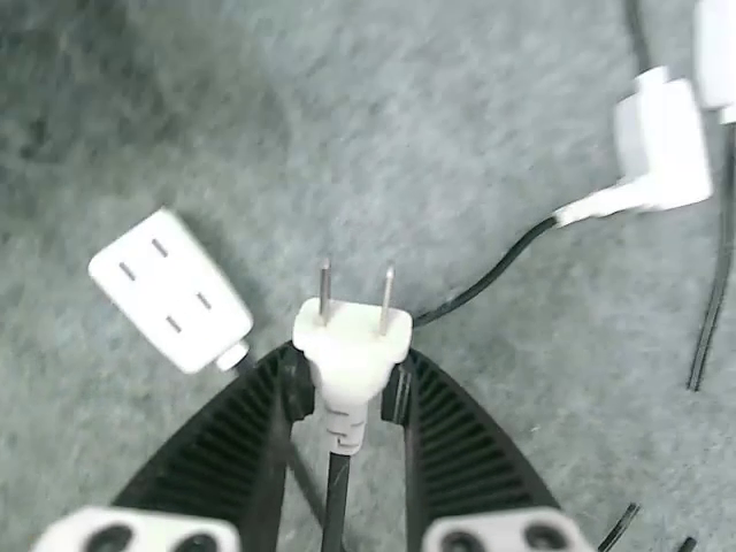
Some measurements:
Q1. In terms of depth, which comes first from the camera: the spot at (694, 431) or the spot at (573, 208)?
A1. Looks like the spot at (573, 208).

Q2. The spot at (513, 340) — depth, in millimetres?
A2. I'd estimate 222 mm.

Q3. How far is the spot at (694, 431) located from the spot at (135, 162), in millimetres?
A3. Just about 275 mm.

Q4. The spot at (13, 481) closer than the spot at (618, 380)?
A4. yes

Q5. Under 400 mm from the camera, the spot at (391, 55)?
A5. yes

Q6. how far the spot at (573, 208) from the spot at (618, 380)
In millimetres, please.
A6. approx 85 mm

Q7. Range to the spot at (135, 162), in millimetres?
A7. About 178 mm.

